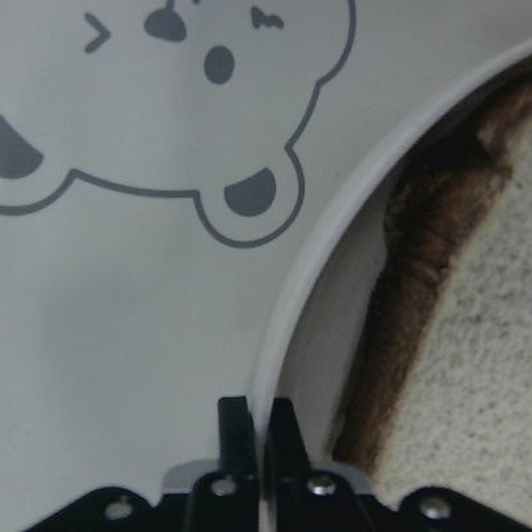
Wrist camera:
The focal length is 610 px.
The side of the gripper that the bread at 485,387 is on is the right.
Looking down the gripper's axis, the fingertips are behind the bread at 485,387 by 13 mm.
